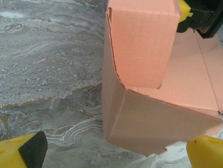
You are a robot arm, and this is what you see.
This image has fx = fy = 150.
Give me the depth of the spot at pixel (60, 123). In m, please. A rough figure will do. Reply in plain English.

The distance from the camera to the spot at pixel (60, 123) comes out to 0.14 metres.

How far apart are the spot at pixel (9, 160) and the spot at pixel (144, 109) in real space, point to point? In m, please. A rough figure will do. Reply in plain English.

Between the spot at pixel (9, 160) and the spot at pixel (144, 109), the distance is 0.06 metres.

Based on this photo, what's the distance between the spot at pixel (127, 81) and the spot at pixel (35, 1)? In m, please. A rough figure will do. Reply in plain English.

The Euclidean distance from the spot at pixel (127, 81) to the spot at pixel (35, 1) measures 0.21 metres.

